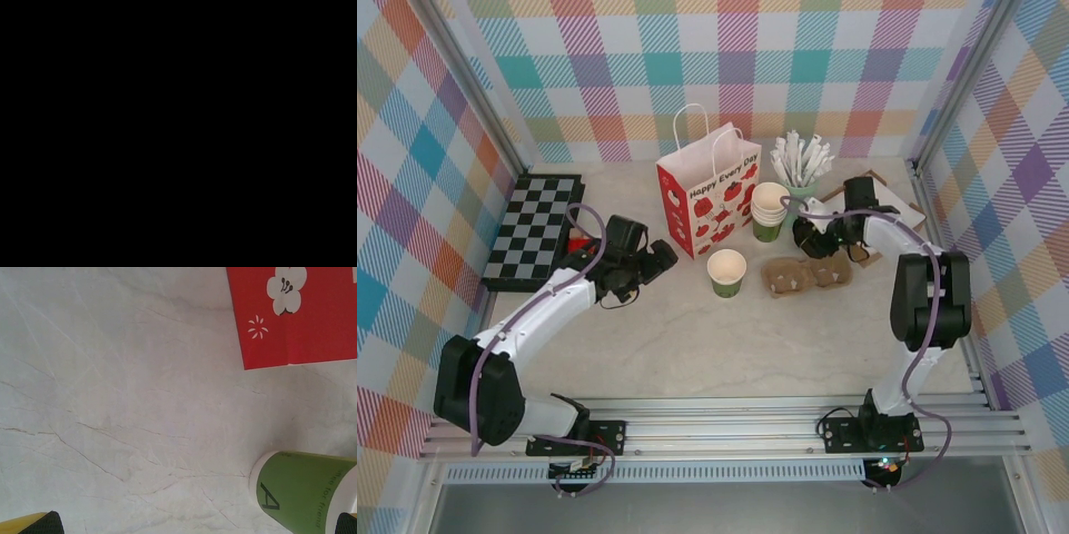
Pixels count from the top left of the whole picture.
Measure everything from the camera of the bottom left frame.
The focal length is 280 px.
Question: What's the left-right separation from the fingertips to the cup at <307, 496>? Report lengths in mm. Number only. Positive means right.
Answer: +80

